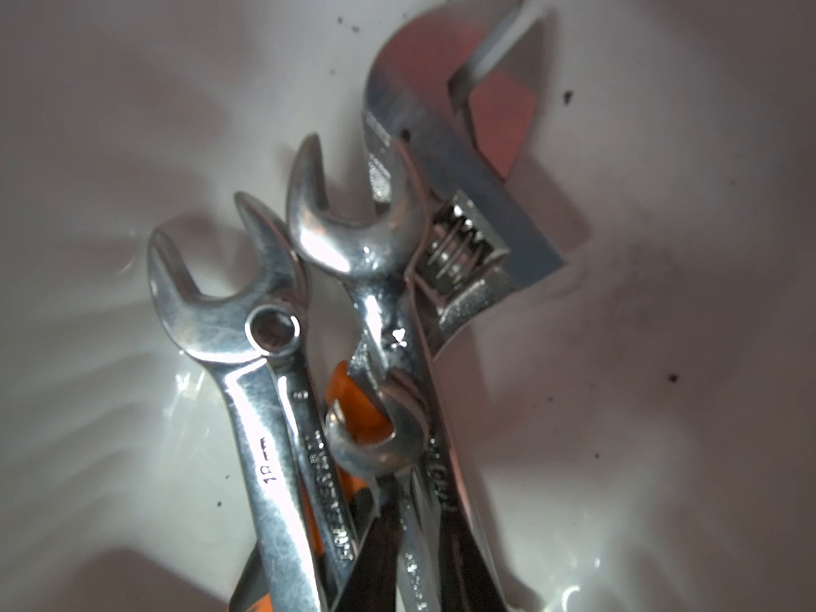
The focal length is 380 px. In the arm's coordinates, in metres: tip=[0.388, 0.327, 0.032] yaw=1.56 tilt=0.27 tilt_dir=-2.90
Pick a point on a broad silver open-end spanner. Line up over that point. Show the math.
Broad silver open-end spanner: pixel (243, 332)
Where the gripper would land: (416, 539)
Error right in the picture ≈ -0.041 m
Error up in the picture ≈ 0.049 m
Picture right, in the arm's axes = (cos(yaw), sin(yaw)) = (cos(1.56), sin(1.56)) = (0.011, 1.000)
Picture up, in the arm's axes = (-sin(yaw), cos(yaw)) = (-1.000, 0.011)
Move = error right × picture right + error up × picture up = -0.041 × (0.011, 1.000) + 0.049 × (-1.000, 0.011) = (-0.049, -0.040) m
Target = tip + move = (0.388, 0.327) + (-0.049, -0.040) = (0.339, 0.287) m
Length of the move = √((-0.049)² + (-0.040)²) = 0.063 m
Lined up already (within 0.02 m)? 0.063 ≥ 0.02, so no
